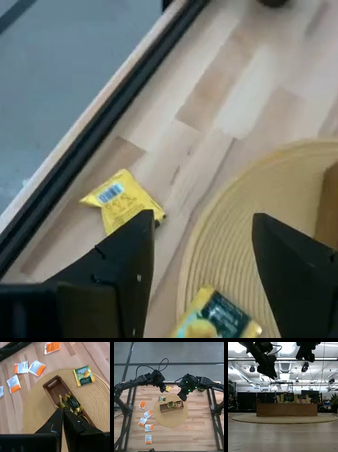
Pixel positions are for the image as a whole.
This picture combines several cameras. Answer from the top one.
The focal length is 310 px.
What is the fingertip distance to the yellow sachet at pixel <119, 199> (cm)?
It's 21.9 cm.
